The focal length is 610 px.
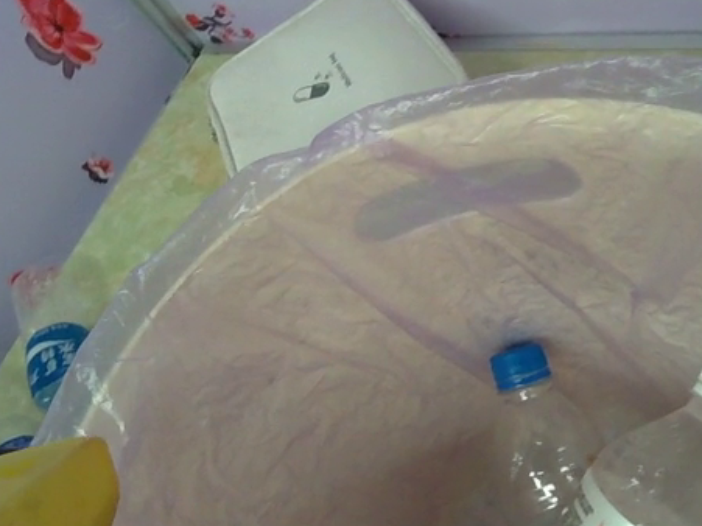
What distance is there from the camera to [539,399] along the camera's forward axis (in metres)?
0.32

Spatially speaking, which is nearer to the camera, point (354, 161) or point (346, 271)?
point (354, 161)

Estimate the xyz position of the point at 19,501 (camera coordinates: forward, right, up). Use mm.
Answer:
(80, -40, -29)

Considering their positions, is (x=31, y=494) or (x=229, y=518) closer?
(x=31, y=494)

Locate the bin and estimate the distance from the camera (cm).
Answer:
(371, 364), 30.3 cm

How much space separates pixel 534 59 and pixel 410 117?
0.45 meters

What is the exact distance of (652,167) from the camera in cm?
18.3

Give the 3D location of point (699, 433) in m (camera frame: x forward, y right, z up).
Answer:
(0.237, 0.141, -0.069)

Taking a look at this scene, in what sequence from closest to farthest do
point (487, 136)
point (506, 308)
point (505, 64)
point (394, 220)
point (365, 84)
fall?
point (487, 136), point (394, 220), point (506, 308), point (365, 84), point (505, 64)

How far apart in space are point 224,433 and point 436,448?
17.5 centimetres

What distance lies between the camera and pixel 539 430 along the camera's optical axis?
31.4 cm

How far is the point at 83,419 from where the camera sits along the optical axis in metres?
0.20

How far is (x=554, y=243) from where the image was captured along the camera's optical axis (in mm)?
247

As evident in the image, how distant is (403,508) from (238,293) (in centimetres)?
20.9

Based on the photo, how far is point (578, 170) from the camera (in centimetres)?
20.3

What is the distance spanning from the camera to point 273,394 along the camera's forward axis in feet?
0.88

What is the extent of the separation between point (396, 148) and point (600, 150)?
6.8 centimetres

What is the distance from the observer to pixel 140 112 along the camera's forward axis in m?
0.90
